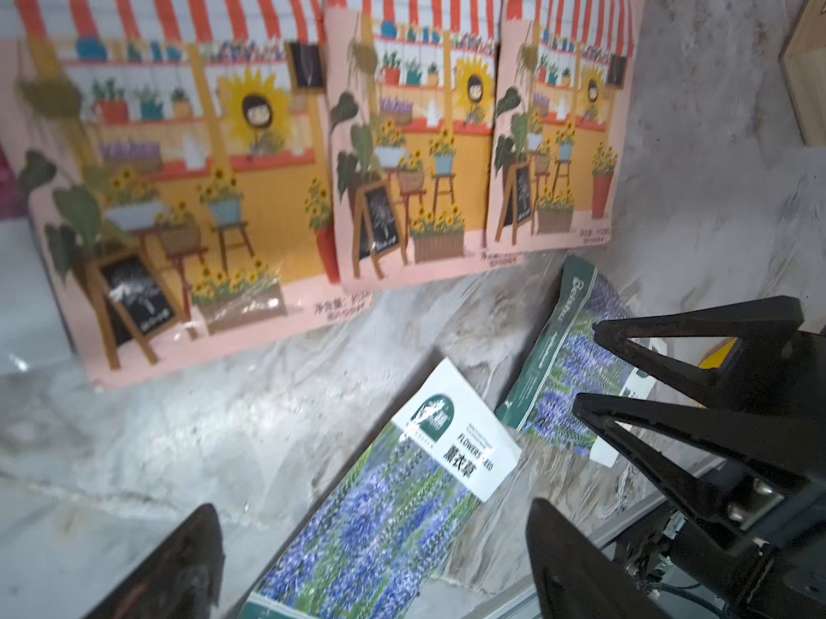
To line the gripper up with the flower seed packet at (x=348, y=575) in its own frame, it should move 1.6 cm to the left and 12.9 cm down.
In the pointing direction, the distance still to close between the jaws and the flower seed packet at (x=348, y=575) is 6.0 cm.
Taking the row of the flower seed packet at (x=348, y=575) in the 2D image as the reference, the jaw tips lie above it.
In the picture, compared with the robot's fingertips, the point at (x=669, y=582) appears lower.
